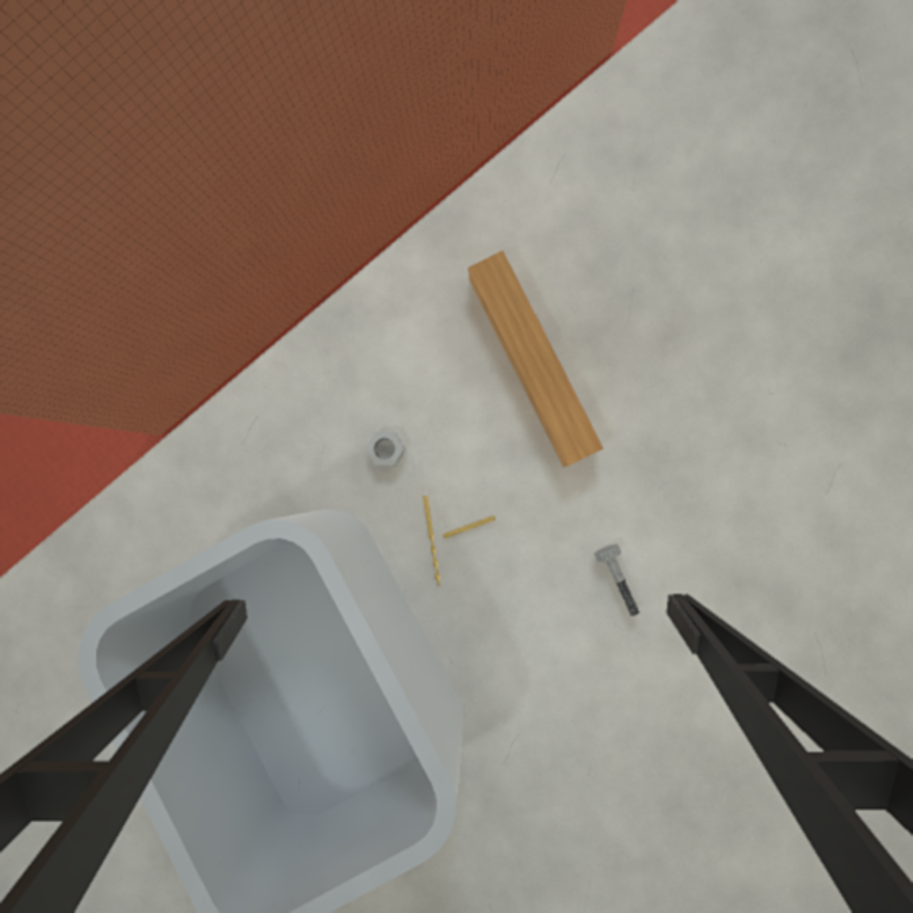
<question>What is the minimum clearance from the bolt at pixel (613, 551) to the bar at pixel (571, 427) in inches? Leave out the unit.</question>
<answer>2.0</answer>
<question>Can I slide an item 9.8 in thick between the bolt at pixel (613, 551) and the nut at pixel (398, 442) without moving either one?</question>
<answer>No.</answer>
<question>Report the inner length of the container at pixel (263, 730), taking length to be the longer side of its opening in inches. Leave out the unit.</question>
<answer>5.7</answer>
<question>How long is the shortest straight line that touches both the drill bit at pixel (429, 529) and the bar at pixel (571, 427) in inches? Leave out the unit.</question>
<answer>3.1</answer>
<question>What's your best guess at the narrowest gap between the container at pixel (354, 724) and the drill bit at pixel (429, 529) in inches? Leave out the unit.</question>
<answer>0.8</answer>
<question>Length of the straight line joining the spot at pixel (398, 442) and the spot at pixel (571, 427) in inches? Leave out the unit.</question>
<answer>3.9</answer>
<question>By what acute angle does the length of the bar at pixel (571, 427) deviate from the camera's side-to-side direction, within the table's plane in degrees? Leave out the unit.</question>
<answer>64</answer>
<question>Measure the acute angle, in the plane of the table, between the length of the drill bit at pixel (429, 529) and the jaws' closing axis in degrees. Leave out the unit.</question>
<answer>82</answer>
